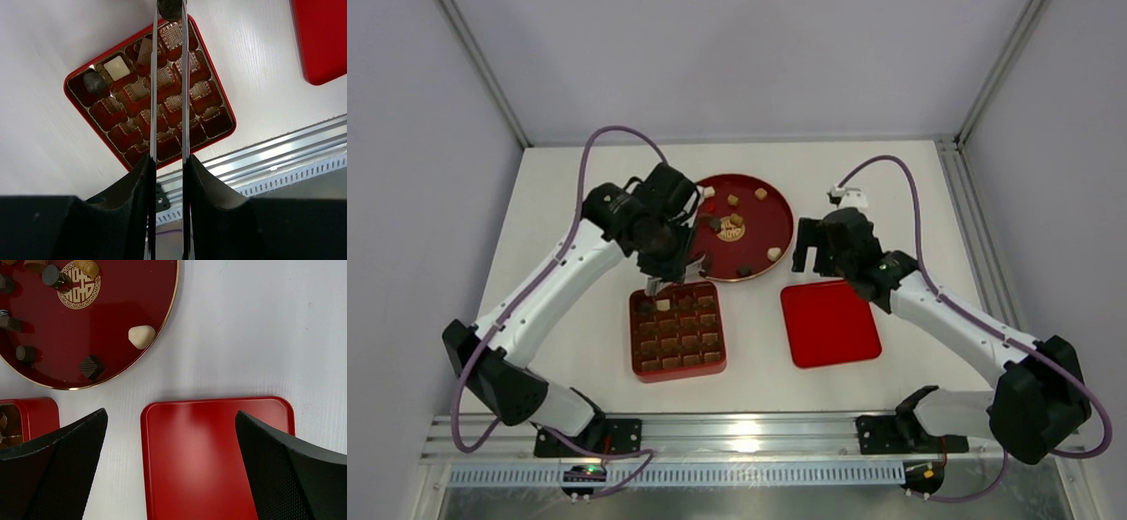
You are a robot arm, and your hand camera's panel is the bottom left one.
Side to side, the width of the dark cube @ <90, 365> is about 27 mm.
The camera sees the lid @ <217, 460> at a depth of 266 mm.
